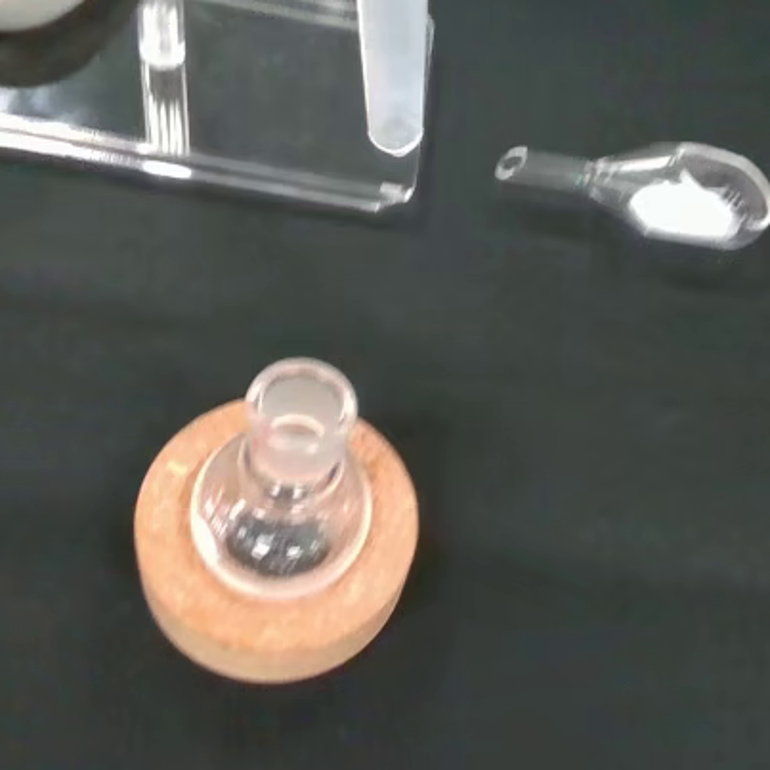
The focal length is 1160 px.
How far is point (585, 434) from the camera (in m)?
0.39
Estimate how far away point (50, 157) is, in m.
0.41
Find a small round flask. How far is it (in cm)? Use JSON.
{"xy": [281, 503], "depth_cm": 30.6}
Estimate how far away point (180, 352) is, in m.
0.38
